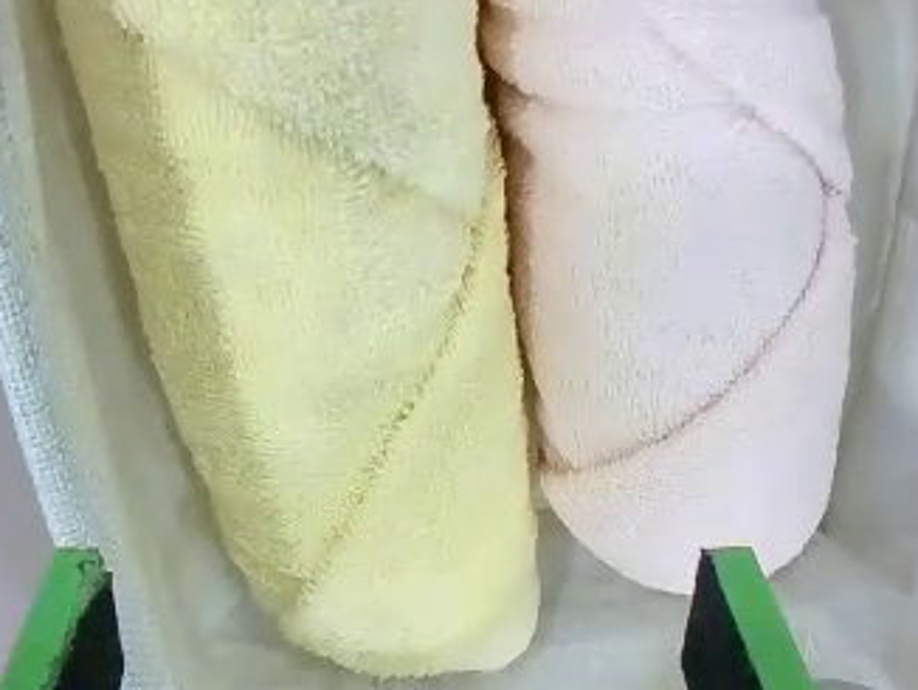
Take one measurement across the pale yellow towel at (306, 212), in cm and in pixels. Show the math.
Actual span ≈ 7.4 cm
Edges: (116, 238), (501, 187)
Apparent span = sqrt((501 - 116)^2 + (238 - 187)^2) = 388 px
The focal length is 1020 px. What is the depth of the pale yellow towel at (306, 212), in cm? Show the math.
Depth = focal length * actual span / apparent span = 1020 * 7.4 / 388 = 19.5 cm
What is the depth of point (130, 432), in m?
0.188
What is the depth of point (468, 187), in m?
0.188
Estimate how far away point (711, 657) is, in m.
0.131
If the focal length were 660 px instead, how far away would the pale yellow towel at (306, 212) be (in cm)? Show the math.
Depth = focal length * actual span / apparent span = 660 * 7.4 / 388 = 12.6 cm
